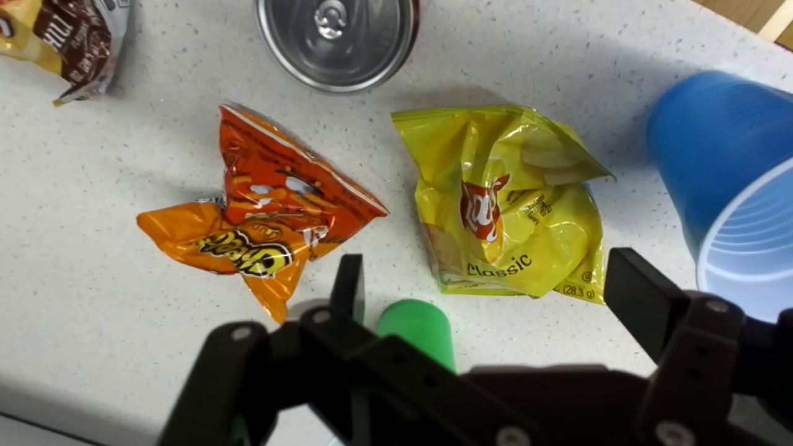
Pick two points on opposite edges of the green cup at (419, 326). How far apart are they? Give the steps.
True size ≈ 5.8 cm
Opposite edges: (384, 310), (452, 342)
Size in the image = √((452 − 384)² + (342 − 310)²) = 75 px
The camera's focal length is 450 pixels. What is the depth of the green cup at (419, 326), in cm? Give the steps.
Distance from the camera = focal length × true size ÷ size in the image = 450 × 5.8 ÷ 75 = 34.8 cm
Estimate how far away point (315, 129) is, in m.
0.286
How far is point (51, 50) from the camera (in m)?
0.244
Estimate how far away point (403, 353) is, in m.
0.092
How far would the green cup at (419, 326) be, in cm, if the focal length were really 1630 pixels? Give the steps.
Distance from the camera = focal length × true size ÷ size in the image = 1630 × 5.8 ÷ 75 = 126.1 cm
